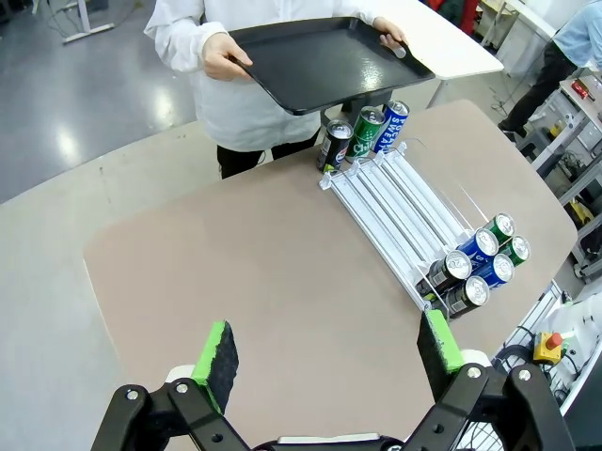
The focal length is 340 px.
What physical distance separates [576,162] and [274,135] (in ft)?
8.810

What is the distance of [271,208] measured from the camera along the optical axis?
65.1cm

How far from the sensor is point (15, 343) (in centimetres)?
107.2

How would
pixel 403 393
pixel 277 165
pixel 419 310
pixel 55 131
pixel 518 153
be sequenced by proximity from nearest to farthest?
pixel 403 393 → pixel 419 310 → pixel 277 165 → pixel 518 153 → pixel 55 131

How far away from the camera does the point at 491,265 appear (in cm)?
52.2

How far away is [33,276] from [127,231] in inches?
45.73

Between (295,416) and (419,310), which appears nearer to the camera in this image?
(295,416)

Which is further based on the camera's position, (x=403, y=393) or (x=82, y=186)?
(x=82, y=186)

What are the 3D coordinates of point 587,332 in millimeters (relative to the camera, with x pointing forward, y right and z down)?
(661, 786, 282)

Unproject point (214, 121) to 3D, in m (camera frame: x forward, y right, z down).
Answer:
(0.819, -0.217, -0.273)

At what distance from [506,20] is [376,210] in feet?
11.364

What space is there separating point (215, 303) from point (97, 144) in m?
1.615

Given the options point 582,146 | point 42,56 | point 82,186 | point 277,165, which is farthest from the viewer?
point 582,146

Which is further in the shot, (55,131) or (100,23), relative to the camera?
(100,23)

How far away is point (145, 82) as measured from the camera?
1.953 metres

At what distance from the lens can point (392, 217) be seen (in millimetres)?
687

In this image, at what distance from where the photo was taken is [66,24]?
214.8cm

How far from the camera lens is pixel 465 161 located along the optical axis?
0.831m

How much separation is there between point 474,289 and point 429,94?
7.720 ft

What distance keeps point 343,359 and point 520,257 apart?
0.369 meters

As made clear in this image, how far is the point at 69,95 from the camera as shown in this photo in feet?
5.890

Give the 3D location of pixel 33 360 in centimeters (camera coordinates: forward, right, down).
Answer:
(106.7, -115.5, 56.7)

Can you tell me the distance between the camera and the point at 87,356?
45.05 inches
